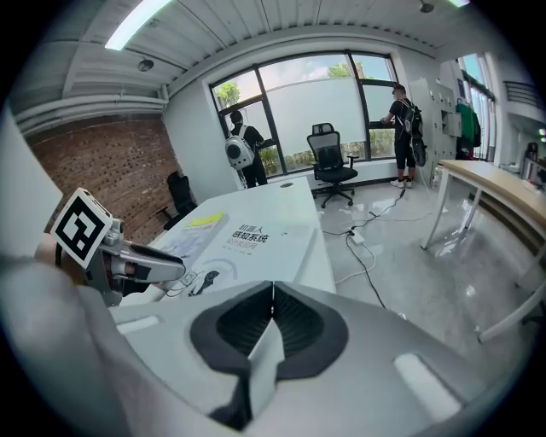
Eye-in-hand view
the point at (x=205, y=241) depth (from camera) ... 27.8 centimetres
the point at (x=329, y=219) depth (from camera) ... 144.1 centimetres
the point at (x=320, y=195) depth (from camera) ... 205.0 centimetres
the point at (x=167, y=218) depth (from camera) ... 185.9 centimetres
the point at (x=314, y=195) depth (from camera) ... 205.1 centimetres
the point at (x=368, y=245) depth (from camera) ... 96.4 centimetres
